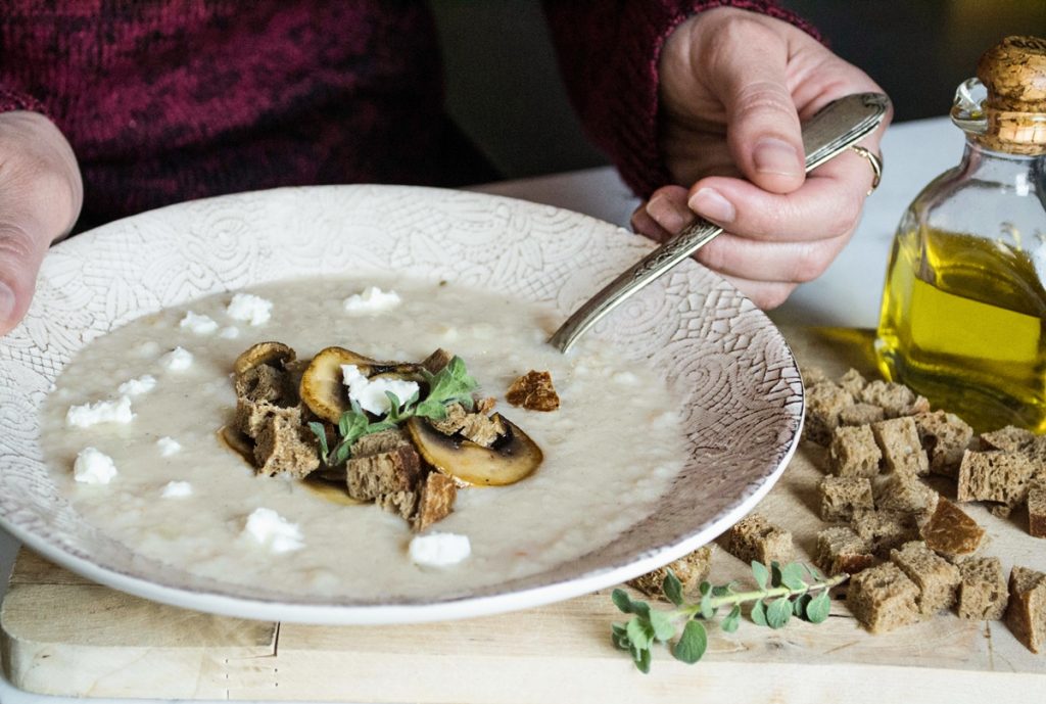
Q: The length of the browned mushroom slice at (478, 456) is what? Answer in centimetres.
A: Best guess, 4.2 cm.
Q: wondering how long the toasted bread cube at (681, 570) is
Answer in centimetres.
A: Around 2.8 cm, longest side.
Q: length the oregano sprig at (713, 599) please
Answer in centimetres.
A: Probably 7.8 cm.
